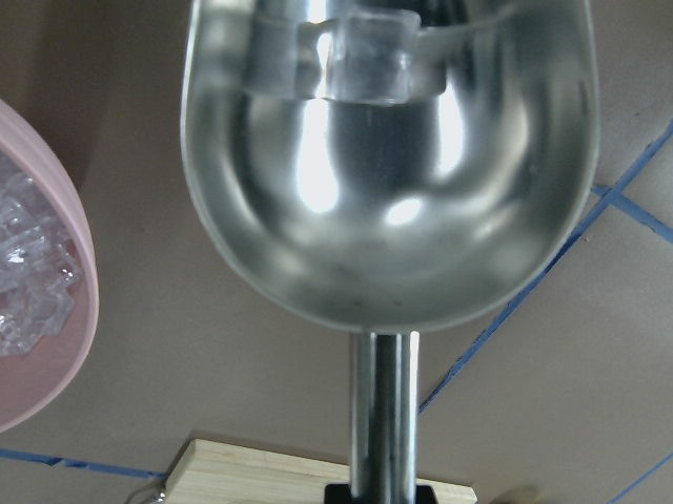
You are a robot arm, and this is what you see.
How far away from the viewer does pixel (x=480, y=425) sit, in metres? About 0.493 m.
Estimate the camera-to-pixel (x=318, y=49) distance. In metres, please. About 0.135 m.
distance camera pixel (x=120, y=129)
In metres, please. About 0.266 m.
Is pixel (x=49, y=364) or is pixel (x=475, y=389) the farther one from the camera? Pixel (x=475, y=389).
